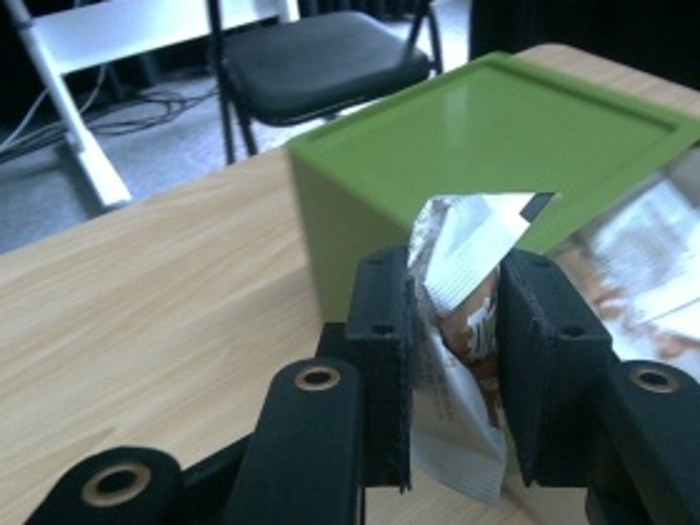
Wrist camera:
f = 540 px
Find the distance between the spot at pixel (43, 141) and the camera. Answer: 182 cm.
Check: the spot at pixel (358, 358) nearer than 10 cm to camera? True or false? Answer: True.
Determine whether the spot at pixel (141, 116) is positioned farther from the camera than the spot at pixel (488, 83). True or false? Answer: True.
